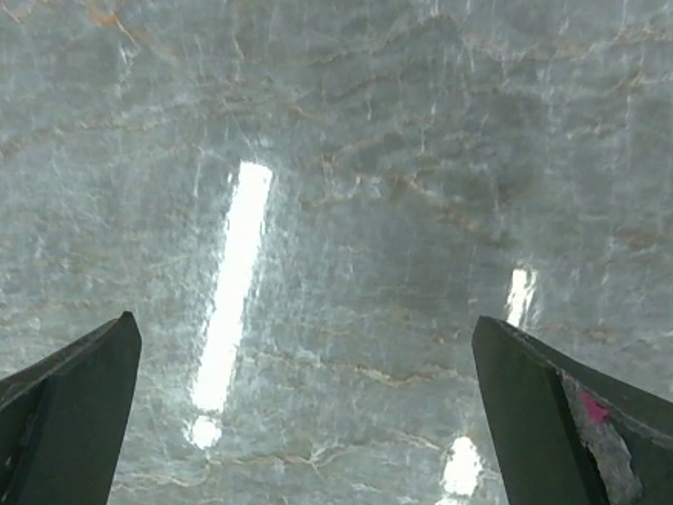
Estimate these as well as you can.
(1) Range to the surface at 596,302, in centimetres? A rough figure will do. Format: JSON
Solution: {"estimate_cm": 26}
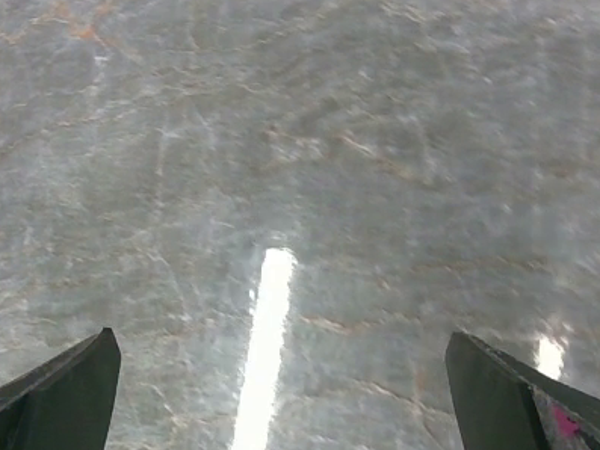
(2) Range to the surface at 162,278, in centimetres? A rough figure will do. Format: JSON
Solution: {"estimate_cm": 31}
